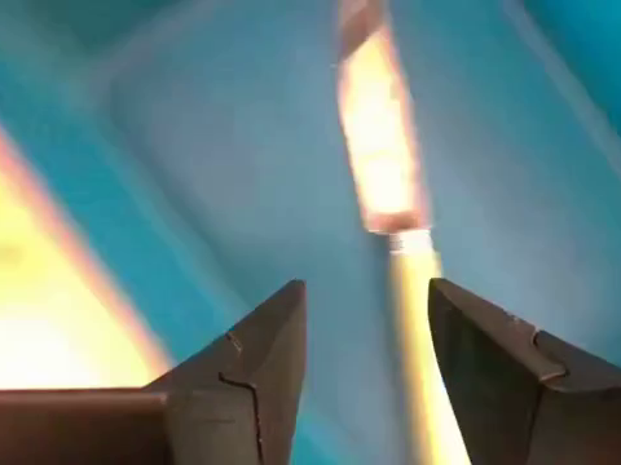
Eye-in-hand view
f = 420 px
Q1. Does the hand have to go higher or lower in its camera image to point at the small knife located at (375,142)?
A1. up

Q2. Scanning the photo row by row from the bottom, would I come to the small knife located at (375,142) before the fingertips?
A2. no

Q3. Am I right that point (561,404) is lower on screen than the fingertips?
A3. yes

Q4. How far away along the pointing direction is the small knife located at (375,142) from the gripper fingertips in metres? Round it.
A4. 0.08

